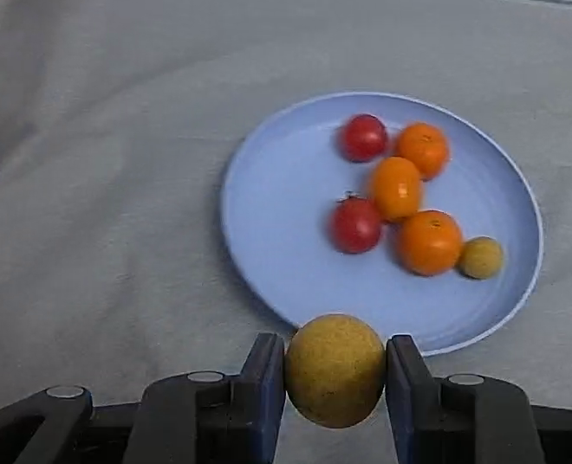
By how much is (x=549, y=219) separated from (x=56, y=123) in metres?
0.347

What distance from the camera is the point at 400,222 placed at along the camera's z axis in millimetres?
394

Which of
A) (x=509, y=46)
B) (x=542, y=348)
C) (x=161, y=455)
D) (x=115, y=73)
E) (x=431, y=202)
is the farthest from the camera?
(x=509, y=46)

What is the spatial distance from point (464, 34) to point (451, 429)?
18.68 inches

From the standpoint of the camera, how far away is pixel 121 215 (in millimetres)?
393

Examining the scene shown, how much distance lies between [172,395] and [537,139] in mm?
416

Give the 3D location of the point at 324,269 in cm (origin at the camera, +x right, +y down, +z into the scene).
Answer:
(2.2, 2.2, 37.8)

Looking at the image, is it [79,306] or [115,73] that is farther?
[115,73]

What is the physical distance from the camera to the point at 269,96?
456 mm

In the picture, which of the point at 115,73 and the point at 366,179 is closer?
the point at 366,179

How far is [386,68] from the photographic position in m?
0.480

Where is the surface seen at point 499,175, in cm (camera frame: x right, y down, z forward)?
(14.0, -3.7, 40.6)

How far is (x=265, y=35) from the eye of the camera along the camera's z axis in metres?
0.494

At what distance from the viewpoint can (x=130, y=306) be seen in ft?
1.177

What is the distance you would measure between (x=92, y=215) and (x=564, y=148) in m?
0.336

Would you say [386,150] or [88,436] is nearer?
[88,436]

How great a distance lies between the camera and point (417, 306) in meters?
0.366

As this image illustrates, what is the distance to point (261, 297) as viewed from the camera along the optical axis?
13.44 inches

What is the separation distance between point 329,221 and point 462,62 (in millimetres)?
196

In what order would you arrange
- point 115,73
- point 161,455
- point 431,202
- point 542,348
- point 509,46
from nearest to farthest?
1. point 161,455
2. point 542,348
3. point 431,202
4. point 115,73
5. point 509,46

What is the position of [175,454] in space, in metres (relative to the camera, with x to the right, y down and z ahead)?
(-0.015, 0.029, 0.081)

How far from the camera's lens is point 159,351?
0.344 m

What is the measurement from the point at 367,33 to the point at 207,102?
0.489 ft
